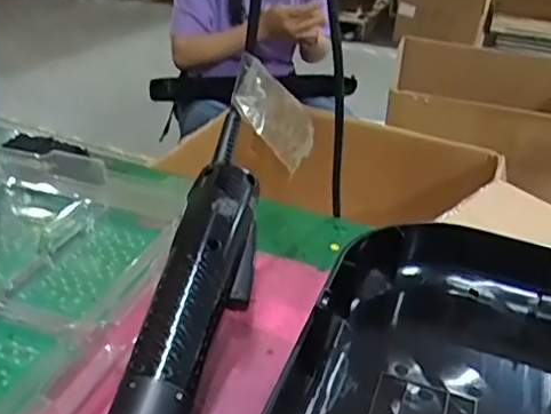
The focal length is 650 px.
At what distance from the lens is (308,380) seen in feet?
1.089

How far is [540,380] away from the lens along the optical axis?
35.2 centimetres

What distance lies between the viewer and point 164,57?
215.2 cm

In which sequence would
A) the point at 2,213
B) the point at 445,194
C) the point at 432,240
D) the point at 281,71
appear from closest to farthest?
the point at 432,240 < the point at 2,213 < the point at 445,194 < the point at 281,71

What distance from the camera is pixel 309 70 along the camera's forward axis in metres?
1.781

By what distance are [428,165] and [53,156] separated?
0.923 meters

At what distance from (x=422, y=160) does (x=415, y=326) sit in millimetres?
924

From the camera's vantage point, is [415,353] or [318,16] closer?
[415,353]

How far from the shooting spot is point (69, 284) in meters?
0.383

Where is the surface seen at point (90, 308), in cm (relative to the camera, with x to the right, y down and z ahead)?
(-10.4, 5.7, 36.4)

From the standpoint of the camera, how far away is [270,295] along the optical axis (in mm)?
404

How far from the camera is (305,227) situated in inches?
19.29

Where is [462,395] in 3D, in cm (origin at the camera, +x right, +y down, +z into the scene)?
(9.5, 9.6, 33.3)

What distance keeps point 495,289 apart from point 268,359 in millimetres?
151

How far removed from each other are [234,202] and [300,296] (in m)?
0.089

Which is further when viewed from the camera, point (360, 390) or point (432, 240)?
point (432, 240)

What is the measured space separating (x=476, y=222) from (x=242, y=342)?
0.688 metres

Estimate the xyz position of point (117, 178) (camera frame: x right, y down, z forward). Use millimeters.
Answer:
(-116, -21, 474)

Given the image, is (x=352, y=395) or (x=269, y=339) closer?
(x=352, y=395)

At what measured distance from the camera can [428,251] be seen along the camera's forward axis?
1.340ft

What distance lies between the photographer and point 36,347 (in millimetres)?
335

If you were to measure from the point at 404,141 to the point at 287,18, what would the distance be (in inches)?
16.78

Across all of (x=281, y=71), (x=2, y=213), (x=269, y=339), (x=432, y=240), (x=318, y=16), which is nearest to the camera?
(x=269, y=339)
